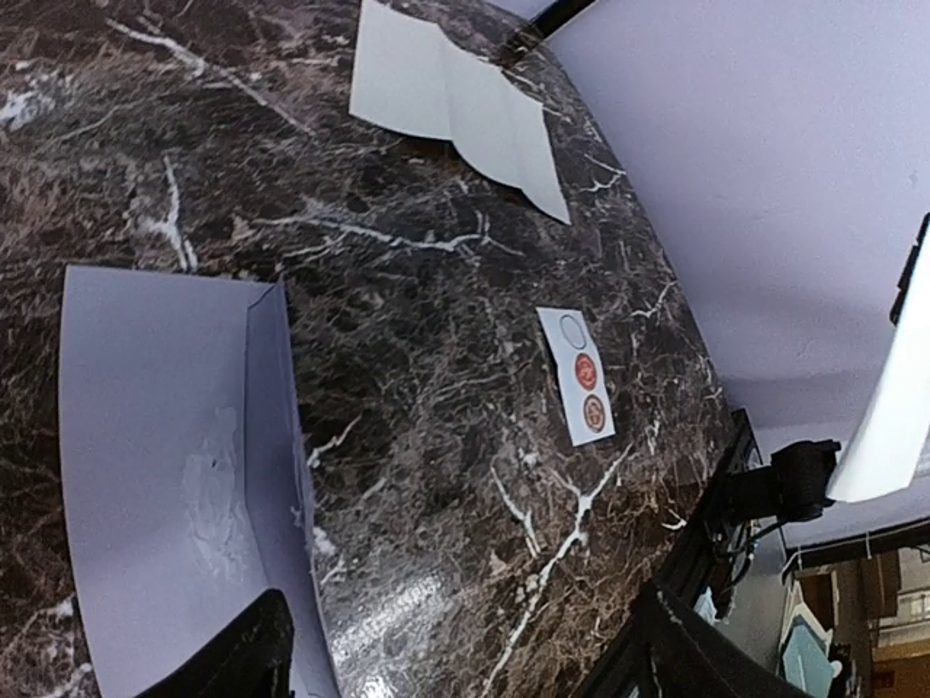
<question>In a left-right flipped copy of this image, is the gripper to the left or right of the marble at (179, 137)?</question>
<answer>Left</answer>
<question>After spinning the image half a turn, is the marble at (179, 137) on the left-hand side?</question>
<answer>No</answer>
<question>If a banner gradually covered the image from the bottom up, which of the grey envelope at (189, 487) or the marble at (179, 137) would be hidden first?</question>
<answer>The grey envelope</answer>
